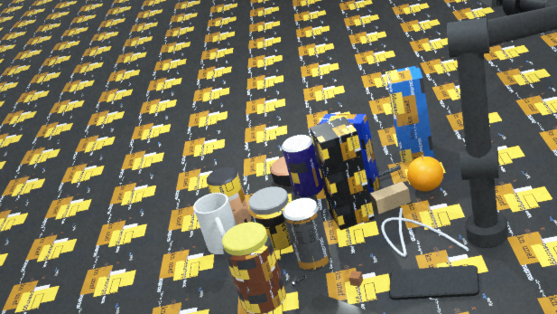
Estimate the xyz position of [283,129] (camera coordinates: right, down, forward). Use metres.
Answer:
(0.014, -0.069, 1.838)

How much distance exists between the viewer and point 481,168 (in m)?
1.19

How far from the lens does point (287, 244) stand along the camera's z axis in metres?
1.39

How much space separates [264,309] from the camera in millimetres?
1240

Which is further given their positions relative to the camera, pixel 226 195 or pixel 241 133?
pixel 241 133

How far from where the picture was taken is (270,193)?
139.6 cm

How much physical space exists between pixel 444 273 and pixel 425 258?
0.07 meters

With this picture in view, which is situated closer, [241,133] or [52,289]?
[52,289]

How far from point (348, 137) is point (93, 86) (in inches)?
53.60

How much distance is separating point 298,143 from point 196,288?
366 millimetres

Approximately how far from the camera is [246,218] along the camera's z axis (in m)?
1.49

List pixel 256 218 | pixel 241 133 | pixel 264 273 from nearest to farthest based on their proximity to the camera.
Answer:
pixel 264 273, pixel 256 218, pixel 241 133

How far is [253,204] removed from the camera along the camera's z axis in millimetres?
1374

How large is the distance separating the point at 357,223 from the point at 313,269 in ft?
0.50

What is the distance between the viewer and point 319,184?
153.3cm

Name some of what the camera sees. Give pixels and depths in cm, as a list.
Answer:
- jar [271, 214]: 136.0 cm
- box [390, 197]: 141.8 cm
- can [307, 233]: 127.8 cm

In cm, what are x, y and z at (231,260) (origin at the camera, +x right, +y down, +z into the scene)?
(-7.8, 17.2, 119.8)

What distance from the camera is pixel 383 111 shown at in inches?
70.76
